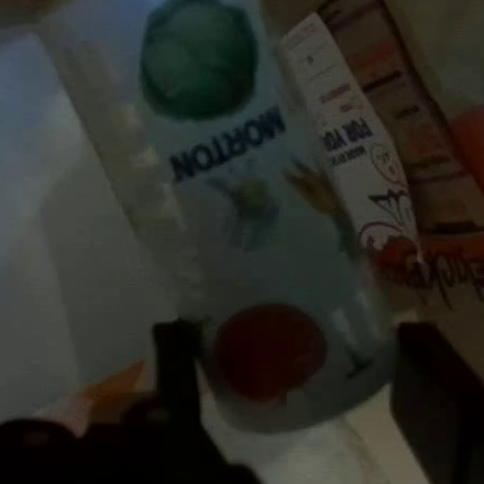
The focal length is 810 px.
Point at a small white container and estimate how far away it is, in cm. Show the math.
Location: (230, 184)
Opposite edges: (134, 231), (322, 144)
Size in pixels = √((322 - 134)² + (231 - 144)²) = 207 px
Actual size ≈ 3.9 cm
Depth = focal length · actual size / size in pixels = 810 · 3.9 / 207 = 15.3 cm
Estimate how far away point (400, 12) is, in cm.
29.2
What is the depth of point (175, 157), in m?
0.147
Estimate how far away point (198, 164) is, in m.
0.147
